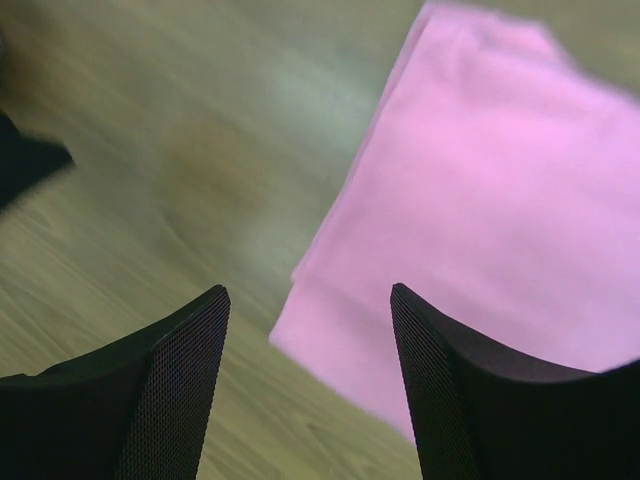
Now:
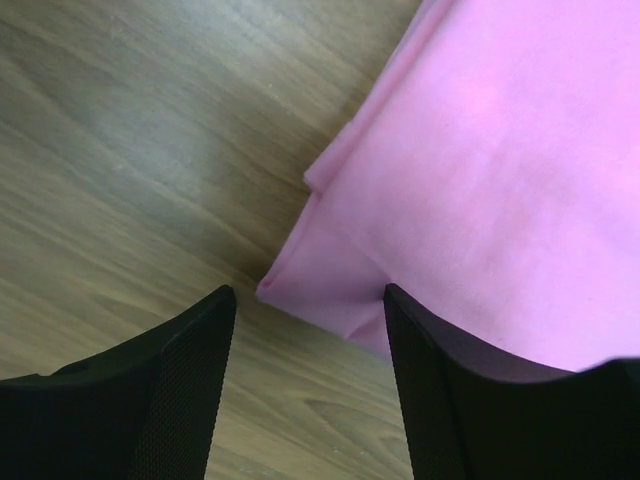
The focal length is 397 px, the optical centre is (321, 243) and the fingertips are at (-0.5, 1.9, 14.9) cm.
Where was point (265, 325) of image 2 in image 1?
[278, 365]
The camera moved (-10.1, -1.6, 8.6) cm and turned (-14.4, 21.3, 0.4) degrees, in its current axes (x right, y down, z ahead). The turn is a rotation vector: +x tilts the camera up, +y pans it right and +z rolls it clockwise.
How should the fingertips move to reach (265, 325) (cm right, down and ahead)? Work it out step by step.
In image 1: (278, 365)
Lens distortion: small
Corrected for the turn = (278, 365) rotated by (14.4, -21.3, -0.4) degrees = (121, 269)
Parallax in x = 121 - 265 = -144 px
Pixels from centre = 121 - 321 = -200 px
Depth = (focal length * move right - pixels from centre * move ahead) / parallax = (397 * (-10.1) - (-200) * 8.6) / (-144) = (-4009.7 - (-1720)) / (-144) = -2289.7 / (-144) = 15.9 cm
Right of the camera = (x - centre x) * depth / focal length = (265 - 321) * 15.9 / 397 = -2.2 cm
Down from the camera = (y - centre y) * depth / focal length = (325 - 243) * 15.9 / 397 = 3.3 cm
Offset = (right, down, depth) - fingertips = (-2.2, 3.3, 15.9) - (-0.5, 1.9, 14.9) = (-1.7, 1.4, 1.0) cm
Would closing now pinch that exact spot? maybe
